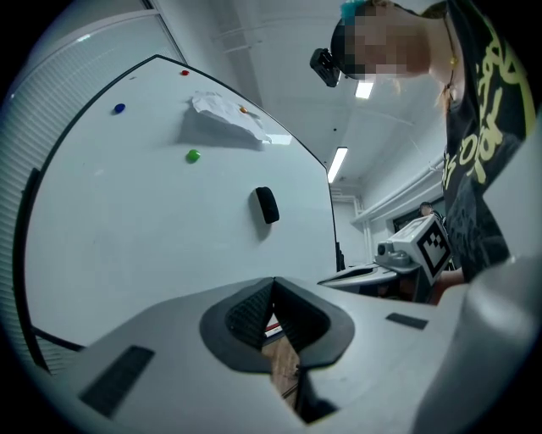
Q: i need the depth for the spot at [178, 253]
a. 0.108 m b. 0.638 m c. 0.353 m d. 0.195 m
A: d
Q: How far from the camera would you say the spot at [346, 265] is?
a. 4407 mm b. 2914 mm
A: b
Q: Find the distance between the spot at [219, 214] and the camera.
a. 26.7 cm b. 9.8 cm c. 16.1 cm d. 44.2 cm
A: a
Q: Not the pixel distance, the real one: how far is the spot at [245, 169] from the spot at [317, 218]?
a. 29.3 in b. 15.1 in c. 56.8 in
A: b
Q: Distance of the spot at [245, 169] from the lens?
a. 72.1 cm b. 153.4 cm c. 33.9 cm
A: c
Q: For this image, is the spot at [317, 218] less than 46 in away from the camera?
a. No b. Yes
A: b
